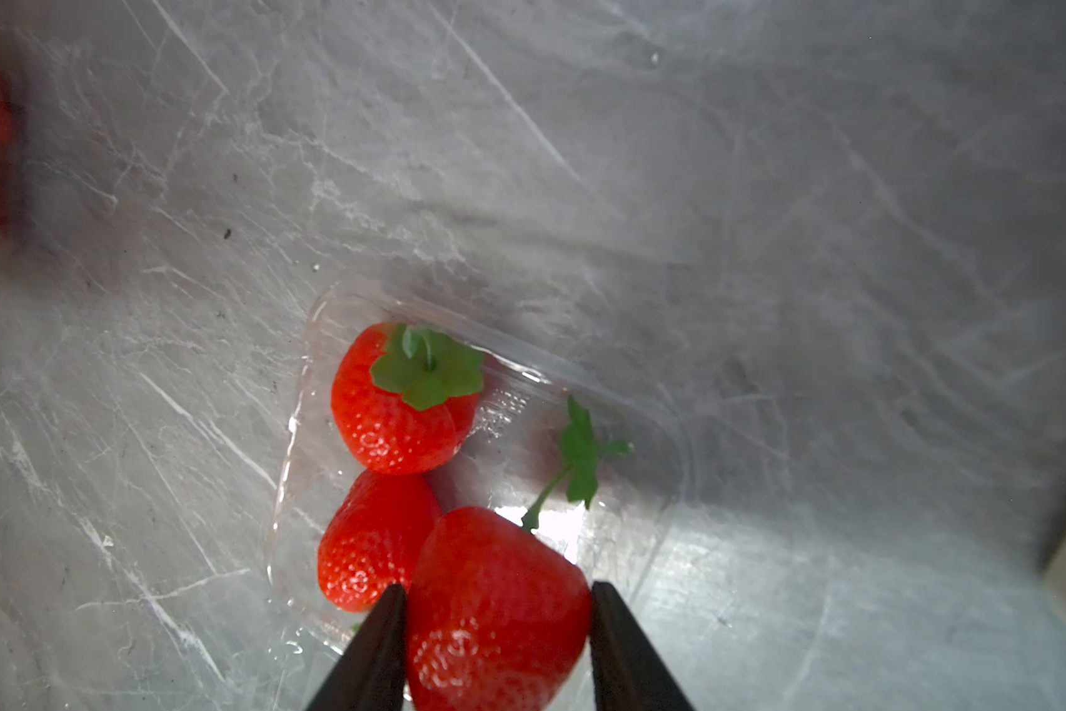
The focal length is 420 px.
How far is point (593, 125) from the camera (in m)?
0.111
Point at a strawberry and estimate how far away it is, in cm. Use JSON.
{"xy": [409, 376], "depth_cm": 10.4}
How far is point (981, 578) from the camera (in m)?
0.100
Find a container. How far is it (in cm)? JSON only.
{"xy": [506, 462], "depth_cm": 13.4}
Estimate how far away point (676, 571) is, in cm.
12.3
